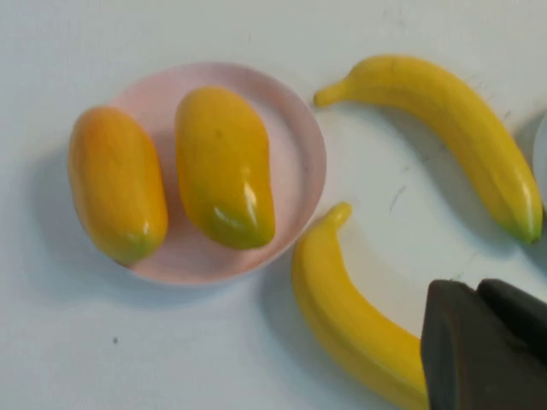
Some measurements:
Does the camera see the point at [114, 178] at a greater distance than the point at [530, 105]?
no
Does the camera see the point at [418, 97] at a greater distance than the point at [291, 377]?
yes
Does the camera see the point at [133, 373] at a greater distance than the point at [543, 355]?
yes
